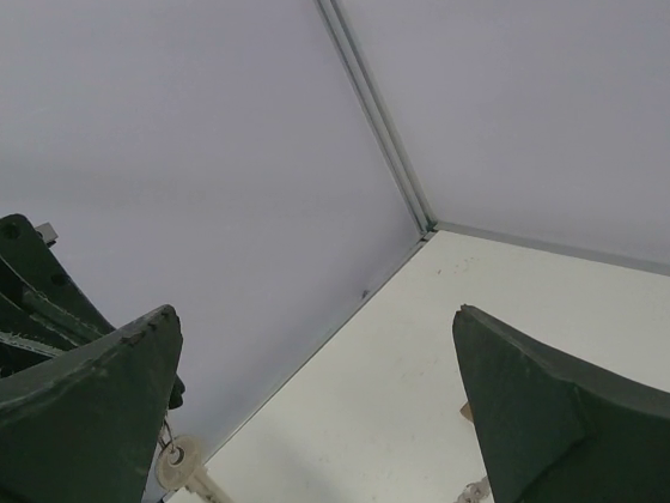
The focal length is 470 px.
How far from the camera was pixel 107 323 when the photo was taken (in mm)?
186

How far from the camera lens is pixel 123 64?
1.933 ft

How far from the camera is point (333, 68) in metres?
0.767

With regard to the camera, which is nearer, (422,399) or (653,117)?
(653,117)

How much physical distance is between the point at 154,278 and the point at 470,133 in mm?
516

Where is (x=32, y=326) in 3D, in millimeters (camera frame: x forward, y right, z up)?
(178, -119, -29)

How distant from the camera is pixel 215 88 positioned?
0.663 metres

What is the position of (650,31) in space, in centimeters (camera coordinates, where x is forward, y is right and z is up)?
(45.9, 30.5, 21.2)

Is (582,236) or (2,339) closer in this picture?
(2,339)

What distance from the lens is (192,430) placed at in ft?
2.471

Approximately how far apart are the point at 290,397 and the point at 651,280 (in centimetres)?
51.7

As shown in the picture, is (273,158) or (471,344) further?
(273,158)

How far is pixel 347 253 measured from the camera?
2.840 ft

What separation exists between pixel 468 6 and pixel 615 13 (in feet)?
0.559

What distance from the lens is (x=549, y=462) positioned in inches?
3.52

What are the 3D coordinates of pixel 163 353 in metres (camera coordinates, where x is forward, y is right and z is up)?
(0.130, -0.049, -0.029)

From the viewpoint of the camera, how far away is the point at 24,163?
1.793 feet

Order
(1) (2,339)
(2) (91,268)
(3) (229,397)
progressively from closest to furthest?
1. (1) (2,339)
2. (2) (91,268)
3. (3) (229,397)

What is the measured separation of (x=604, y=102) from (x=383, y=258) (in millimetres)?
477

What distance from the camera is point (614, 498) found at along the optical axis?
0.231ft

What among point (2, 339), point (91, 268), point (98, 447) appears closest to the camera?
point (98, 447)

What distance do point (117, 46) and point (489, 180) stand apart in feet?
1.852

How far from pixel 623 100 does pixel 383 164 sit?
42.0 cm
